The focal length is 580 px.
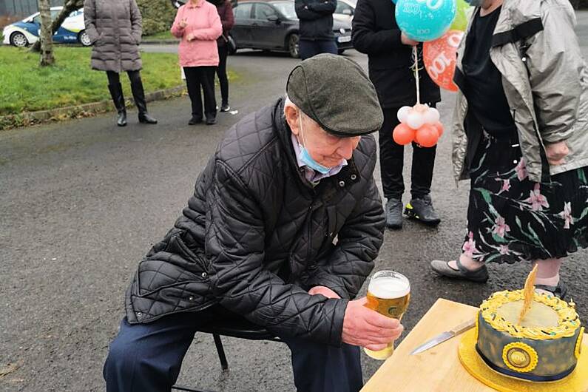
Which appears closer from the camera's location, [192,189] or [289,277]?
[289,277]

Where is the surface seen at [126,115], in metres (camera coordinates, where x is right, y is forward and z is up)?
(-2.31, 7.92, 1.10)

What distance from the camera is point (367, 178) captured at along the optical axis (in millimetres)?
2053

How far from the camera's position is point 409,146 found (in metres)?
6.15

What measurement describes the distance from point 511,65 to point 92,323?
2417 mm

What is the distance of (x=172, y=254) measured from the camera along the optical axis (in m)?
2.01

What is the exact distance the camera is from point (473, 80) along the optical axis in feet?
9.12

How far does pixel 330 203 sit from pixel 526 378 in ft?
2.60

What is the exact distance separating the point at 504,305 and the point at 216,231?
2.99 feet

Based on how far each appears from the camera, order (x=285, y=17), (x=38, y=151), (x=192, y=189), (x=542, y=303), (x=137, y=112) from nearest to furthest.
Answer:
(x=542, y=303) < (x=192, y=189) < (x=38, y=151) < (x=137, y=112) < (x=285, y=17)

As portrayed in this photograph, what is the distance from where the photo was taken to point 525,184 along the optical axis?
2.74 meters

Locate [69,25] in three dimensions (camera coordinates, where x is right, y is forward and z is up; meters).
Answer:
(-7.65, 19.59, 5.80)

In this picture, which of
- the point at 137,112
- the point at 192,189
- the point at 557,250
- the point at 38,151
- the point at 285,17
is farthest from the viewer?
the point at 285,17

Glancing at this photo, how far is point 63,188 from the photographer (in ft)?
17.1

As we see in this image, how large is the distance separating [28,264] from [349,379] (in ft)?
8.51

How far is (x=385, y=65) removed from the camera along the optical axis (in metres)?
3.79

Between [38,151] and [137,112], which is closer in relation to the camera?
[38,151]

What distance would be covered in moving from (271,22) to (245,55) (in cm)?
152

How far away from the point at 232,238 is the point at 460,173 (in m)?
1.73

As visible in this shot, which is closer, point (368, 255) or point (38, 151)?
point (368, 255)

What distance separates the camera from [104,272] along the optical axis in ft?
11.8

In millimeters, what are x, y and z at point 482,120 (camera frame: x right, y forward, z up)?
(939, 2869, 374)

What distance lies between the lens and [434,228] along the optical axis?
4.10 meters
